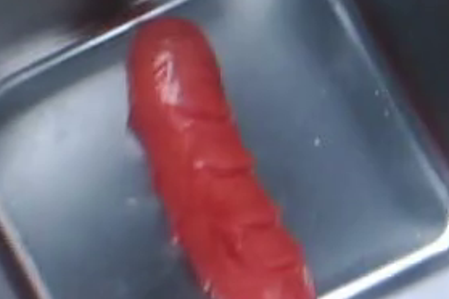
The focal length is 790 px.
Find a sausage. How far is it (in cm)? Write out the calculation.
Pixel: (248, 262)
Edges: (163, 204), (251, 164)
Span in the image = √((251 - 163)² + (204 - 164)²) = 97 px
Real span ≈ 2.6 cm
Depth = focal length · real span / span in the image = 790 · 2.6 / 97 = 21.2 cm
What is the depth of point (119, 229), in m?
0.233
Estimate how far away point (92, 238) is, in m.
0.232
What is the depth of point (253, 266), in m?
0.206
